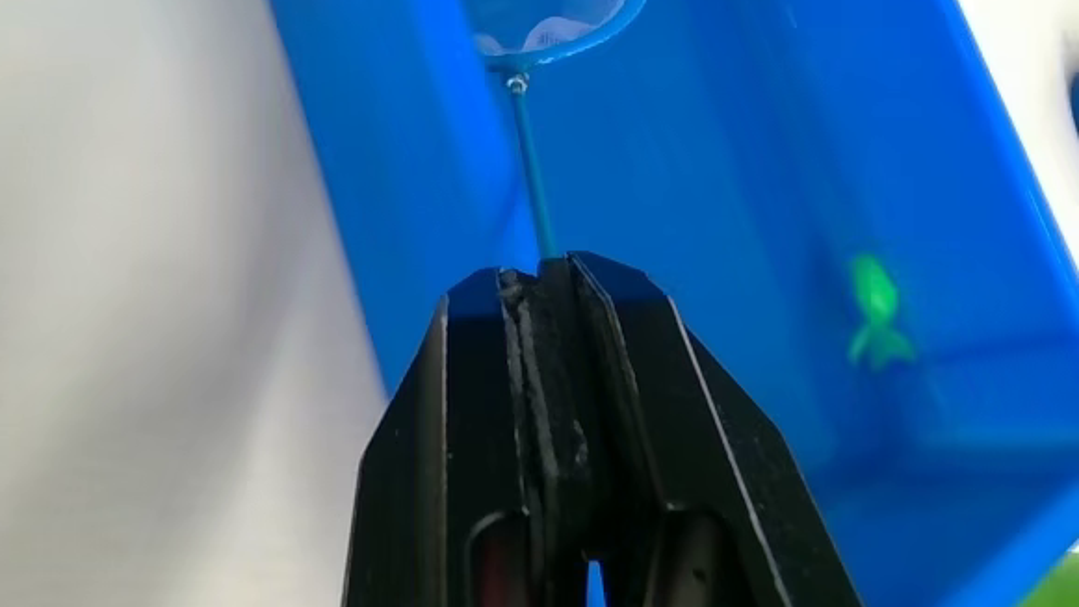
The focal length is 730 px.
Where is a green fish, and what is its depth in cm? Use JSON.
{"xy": [875, 288], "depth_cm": 26.6}
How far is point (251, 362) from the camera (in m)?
0.181
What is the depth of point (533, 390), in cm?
6.8
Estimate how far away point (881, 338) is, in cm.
26.4
